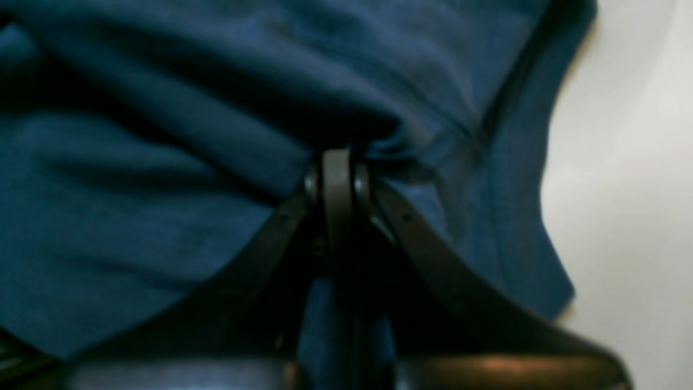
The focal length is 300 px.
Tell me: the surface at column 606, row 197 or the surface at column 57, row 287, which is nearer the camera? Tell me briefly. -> The surface at column 57, row 287.
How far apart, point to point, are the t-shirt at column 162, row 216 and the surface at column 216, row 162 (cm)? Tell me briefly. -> Approximately 2.8 cm.
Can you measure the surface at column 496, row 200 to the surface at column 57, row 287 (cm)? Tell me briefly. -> I get 16.7 cm.
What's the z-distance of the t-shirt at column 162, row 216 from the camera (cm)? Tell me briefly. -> 11.1 cm, roughly.
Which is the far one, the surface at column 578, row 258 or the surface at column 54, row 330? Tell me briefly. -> The surface at column 578, row 258 is farther.
